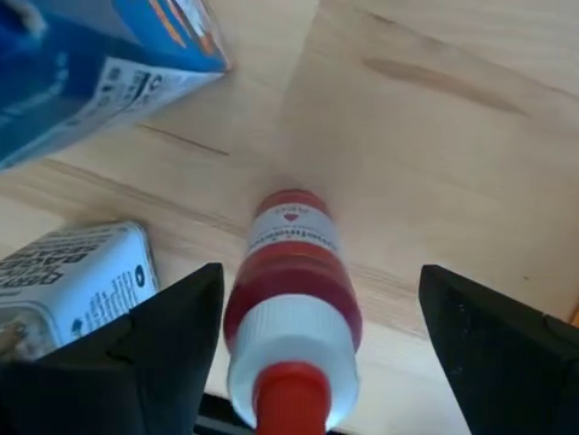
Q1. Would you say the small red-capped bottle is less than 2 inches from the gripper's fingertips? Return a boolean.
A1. true

